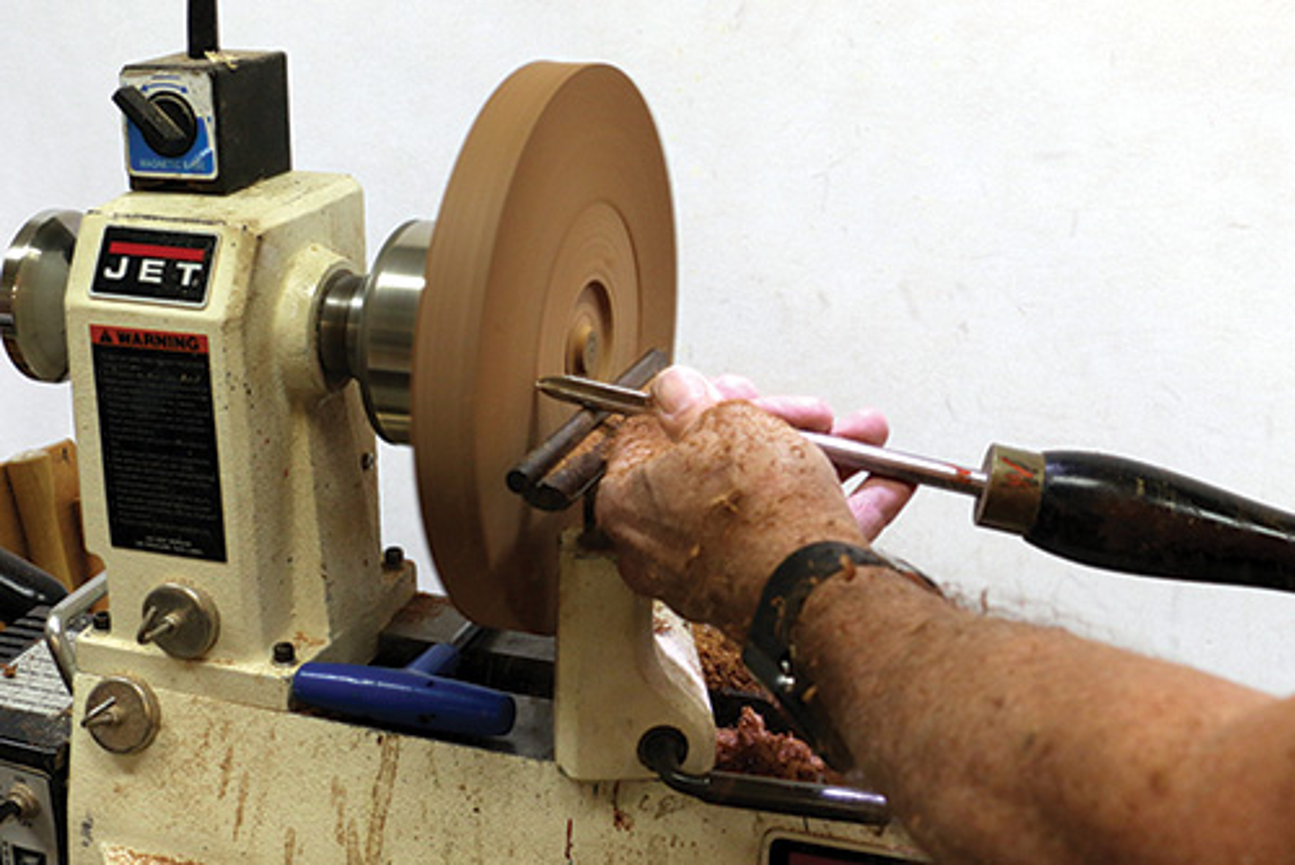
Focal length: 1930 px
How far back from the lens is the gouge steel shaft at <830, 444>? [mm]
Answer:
736
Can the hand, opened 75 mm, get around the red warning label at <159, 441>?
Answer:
yep
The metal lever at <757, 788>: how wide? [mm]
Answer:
12
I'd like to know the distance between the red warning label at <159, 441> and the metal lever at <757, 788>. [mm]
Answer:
277
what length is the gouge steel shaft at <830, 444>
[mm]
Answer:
174
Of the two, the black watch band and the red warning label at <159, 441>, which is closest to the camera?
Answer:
black watch band
